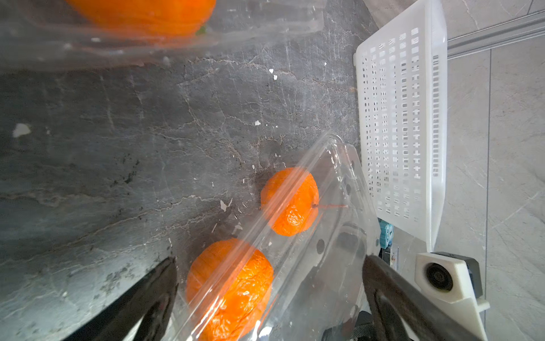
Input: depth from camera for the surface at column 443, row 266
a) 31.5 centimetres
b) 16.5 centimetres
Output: b)
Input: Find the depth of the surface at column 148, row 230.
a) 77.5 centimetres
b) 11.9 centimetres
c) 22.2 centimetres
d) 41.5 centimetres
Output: b)
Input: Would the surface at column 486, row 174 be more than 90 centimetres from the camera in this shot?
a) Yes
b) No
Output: b)
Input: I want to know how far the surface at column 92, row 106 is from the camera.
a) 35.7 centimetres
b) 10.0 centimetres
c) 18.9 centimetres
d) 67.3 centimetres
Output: b)
